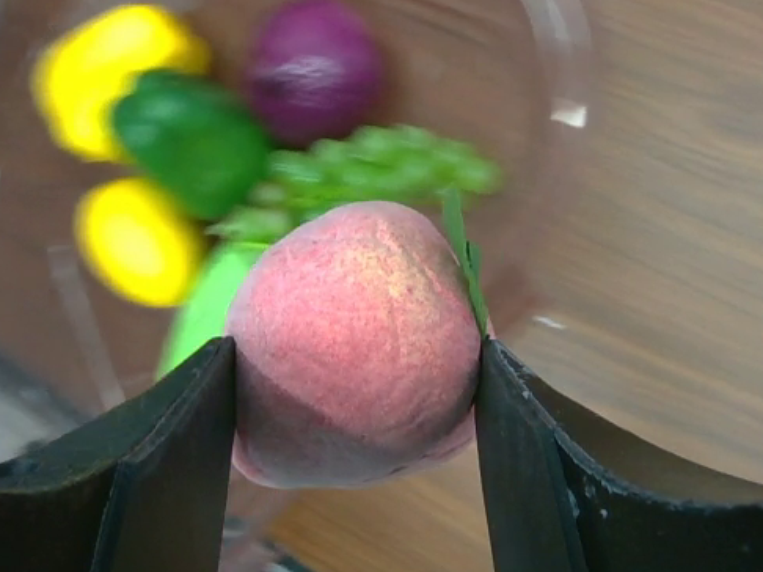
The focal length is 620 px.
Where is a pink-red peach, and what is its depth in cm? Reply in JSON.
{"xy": [352, 322], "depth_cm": 12.7}
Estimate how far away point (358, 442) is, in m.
0.13
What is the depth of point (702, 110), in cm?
31.6
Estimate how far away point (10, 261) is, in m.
0.48
